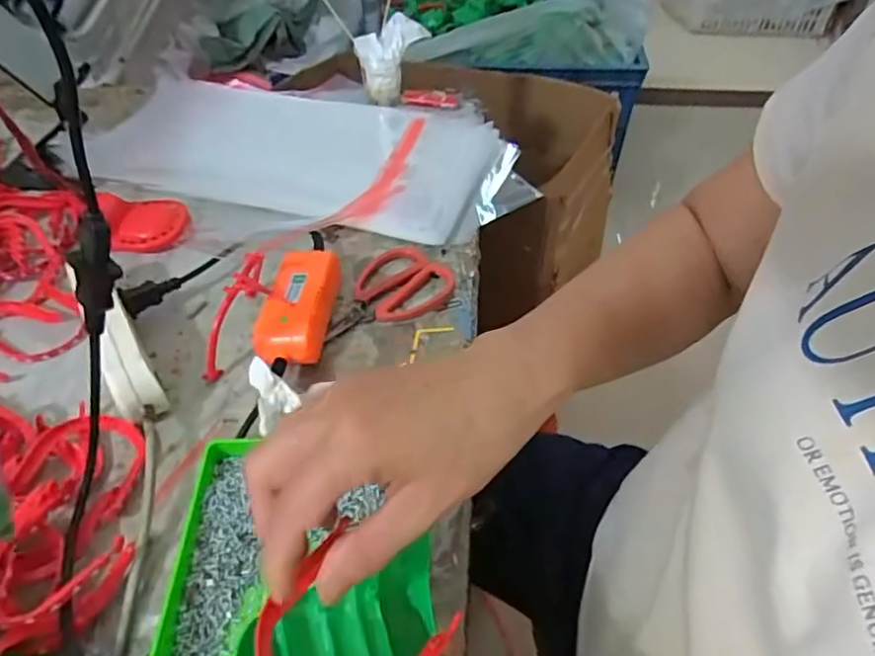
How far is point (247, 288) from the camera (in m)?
0.493
